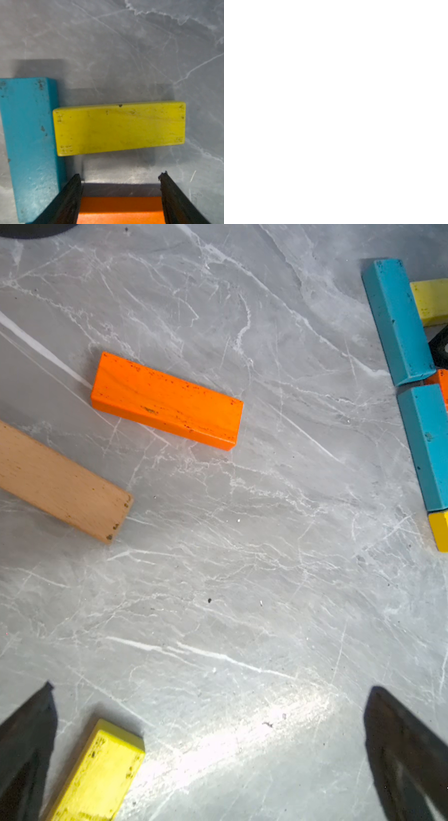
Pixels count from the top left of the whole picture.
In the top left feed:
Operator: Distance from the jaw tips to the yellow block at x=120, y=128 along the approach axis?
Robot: Estimated 1 centimeter.
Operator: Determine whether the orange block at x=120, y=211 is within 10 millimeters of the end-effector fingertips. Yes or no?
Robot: No.
